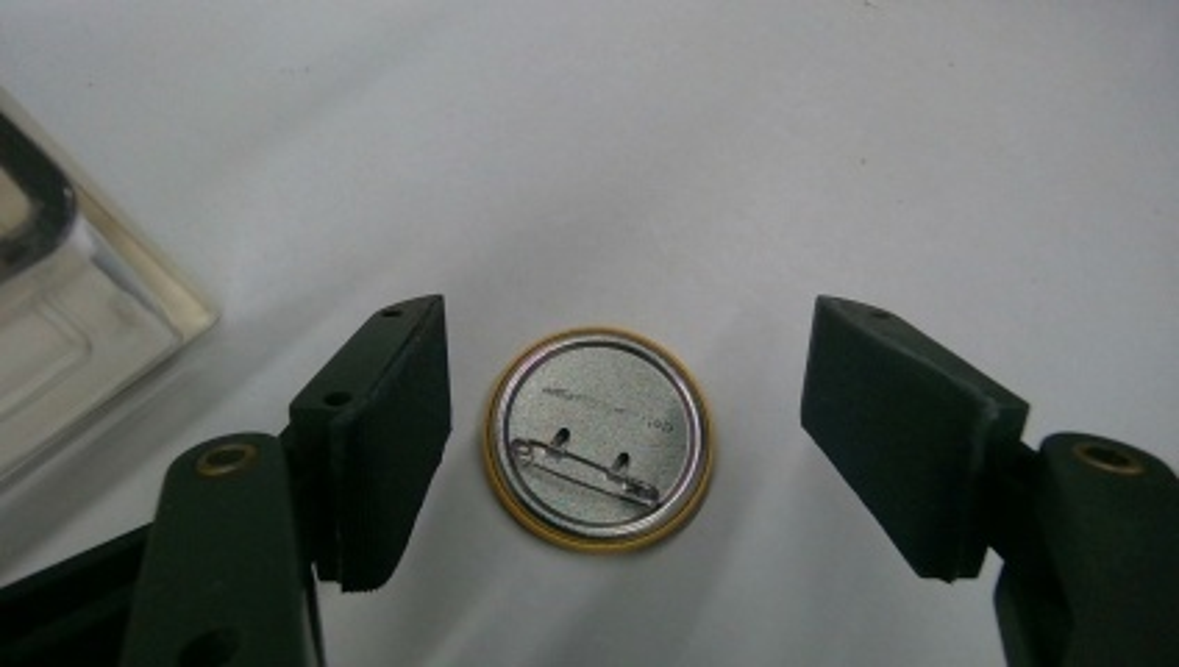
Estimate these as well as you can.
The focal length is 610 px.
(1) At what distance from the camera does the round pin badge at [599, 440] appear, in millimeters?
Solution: 117 millimeters
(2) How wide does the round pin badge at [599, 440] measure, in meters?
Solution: 0.044 meters
